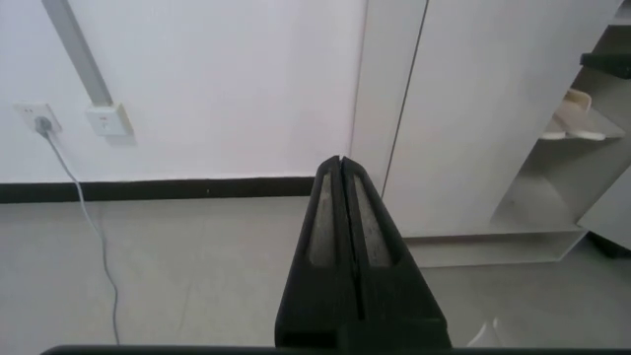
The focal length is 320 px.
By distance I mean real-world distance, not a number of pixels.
Operator: Kindly provide the distance between pixel x=559, y=313 and pixel x=460, y=171. Tell me briefly.
Robot: Around 45.2 centimetres, point to point.
Operator: Kindly provide the distance between pixel x=99, y=96 and pixel x=22, y=49. Tell me briefly.
Robot: Around 13.5 centimetres, point to point.
Operator: Kindly provide the distance between pixel x=130, y=146 and pixel x=265, y=211. Tell me briefly.
Robot: Around 34.7 centimetres, point to point.
Operator: If I'm looking through this camera, how far away is pixel x=24, y=229? Tell me briefly.
Robot: About 76.9 centimetres.
Operator: Which is nearer to us in this shot, pixel x=559, y=313 or pixel x=22, y=49? Tell me briefly.
Robot: Pixel x=22, y=49.
Operator: Depth to pixel x=460, y=171, please. Tell me briefly.
Robot: Approximately 52.0 centimetres.
